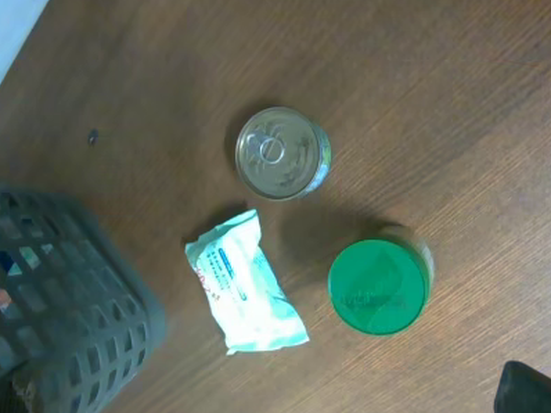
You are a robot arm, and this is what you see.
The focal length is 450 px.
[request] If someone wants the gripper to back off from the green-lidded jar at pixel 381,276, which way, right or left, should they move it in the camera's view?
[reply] Left.
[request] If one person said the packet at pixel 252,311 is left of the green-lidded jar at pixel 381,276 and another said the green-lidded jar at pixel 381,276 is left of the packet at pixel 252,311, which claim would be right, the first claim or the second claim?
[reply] The first claim.
